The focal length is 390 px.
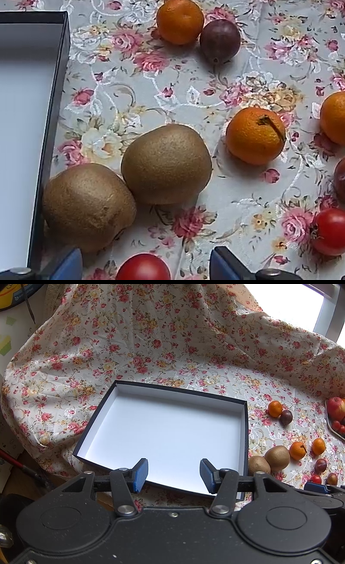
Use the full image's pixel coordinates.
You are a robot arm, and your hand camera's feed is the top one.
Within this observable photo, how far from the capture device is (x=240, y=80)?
1.038 ft

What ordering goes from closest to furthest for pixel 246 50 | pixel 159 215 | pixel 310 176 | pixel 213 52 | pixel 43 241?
pixel 43 241 → pixel 159 215 → pixel 310 176 → pixel 213 52 → pixel 246 50

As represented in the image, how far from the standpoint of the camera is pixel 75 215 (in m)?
0.210

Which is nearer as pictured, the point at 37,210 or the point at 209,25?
the point at 37,210

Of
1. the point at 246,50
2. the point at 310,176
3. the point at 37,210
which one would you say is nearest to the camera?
the point at 37,210

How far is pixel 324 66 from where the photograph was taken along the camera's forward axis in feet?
1.113

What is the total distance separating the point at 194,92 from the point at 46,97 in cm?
11.4

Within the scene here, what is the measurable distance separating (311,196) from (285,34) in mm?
159

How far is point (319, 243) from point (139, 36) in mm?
218

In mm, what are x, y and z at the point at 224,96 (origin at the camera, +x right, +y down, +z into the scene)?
(42, -34, 308)

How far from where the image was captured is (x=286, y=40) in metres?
0.348

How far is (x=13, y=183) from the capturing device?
251 mm

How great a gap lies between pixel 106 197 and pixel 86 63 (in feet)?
0.442

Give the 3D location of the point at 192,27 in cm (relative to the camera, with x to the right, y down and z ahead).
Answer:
(1.7, -9.2, 31.0)

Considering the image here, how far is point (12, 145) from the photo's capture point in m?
0.263

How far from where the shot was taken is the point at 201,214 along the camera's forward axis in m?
0.260

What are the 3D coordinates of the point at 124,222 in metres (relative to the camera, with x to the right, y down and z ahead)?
(-0.028, 0.049, 0.226)

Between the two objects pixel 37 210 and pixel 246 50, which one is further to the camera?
pixel 246 50

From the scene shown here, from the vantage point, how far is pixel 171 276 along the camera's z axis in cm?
22.3

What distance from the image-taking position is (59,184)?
219 millimetres

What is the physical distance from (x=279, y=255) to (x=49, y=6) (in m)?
0.287

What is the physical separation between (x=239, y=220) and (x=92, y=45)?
7.26 inches
